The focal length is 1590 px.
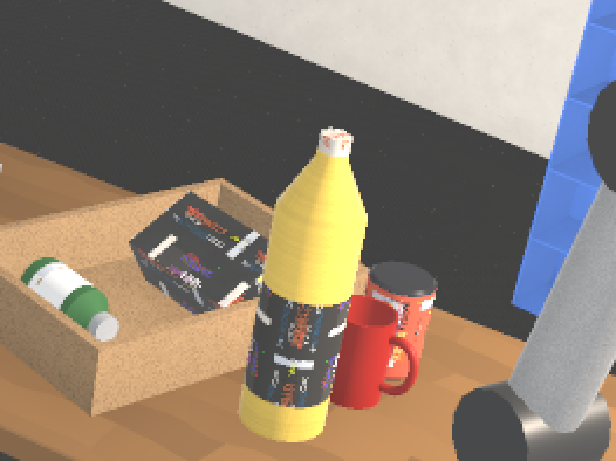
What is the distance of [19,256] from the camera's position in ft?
5.694

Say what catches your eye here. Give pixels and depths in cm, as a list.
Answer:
- bottle [71, 296]: 164.2 cm
- mug [368, 354]: 161.6 cm
- box [200, 256]: 172.7 cm

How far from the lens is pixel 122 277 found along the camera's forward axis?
5.934 ft

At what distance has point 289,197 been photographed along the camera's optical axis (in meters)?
1.484

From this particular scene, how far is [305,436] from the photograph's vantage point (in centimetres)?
157.0

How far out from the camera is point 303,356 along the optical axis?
4.996 feet

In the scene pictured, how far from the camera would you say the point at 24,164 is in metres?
2.043

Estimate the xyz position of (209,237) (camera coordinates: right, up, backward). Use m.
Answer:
(-0.107, -0.008, -1.743)

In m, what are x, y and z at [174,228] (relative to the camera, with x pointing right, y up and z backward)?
(-0.148, 0.002, -1.765)

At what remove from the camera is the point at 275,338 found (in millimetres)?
1521

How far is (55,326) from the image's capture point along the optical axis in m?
1.560
